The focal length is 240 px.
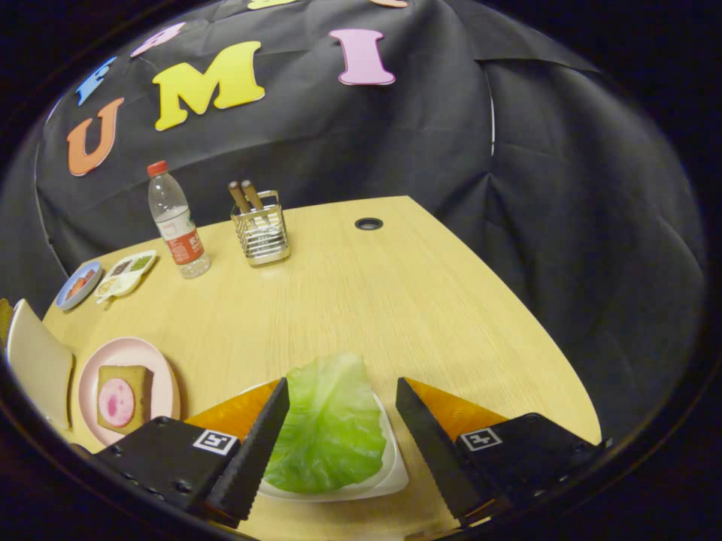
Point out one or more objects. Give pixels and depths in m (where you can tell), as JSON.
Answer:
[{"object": "leafy greens", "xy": [329, 424]}, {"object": "pink plate", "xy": [162, 375], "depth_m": 0.170}, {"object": "white tray", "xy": [392, 469]}]

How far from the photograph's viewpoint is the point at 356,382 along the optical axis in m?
0.18

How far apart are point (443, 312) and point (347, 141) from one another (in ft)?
1.95

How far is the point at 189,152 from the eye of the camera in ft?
1.59

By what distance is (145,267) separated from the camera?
353 millimetres

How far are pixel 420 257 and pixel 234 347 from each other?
0.31 metres

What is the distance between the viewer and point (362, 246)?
41.7cm

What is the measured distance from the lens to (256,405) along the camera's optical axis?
100 mm

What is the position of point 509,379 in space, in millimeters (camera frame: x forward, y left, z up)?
(189, -155, -126)

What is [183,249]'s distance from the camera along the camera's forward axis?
0.32 meters

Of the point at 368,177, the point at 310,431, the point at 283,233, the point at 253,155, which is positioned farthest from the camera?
the point at 368,177

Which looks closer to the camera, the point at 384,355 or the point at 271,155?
the point at 384,355

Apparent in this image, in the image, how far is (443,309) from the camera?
282 mm

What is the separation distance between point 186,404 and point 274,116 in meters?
0.74

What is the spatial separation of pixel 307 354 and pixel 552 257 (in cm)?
66.0

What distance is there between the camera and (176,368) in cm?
19.8

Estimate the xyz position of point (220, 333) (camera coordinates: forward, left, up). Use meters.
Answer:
(0.253, 0.172, -0.088)

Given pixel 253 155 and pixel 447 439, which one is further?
pixel 253 155
